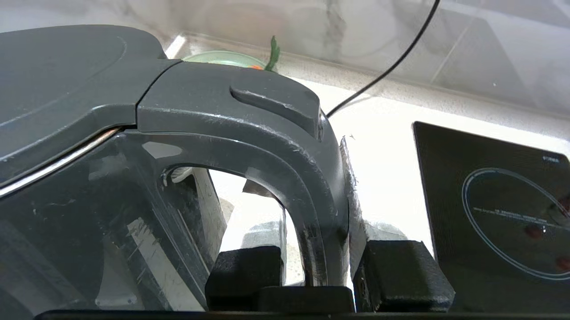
Judging by eye, the point at (566, 52) is 49.2 centimeters from the camera.
From the point at (550, 268) to the point at (428, 81) it is 36.8 centimeters.
The picture puts the point at (494, 225) at a depth of 44.3 centimeters.
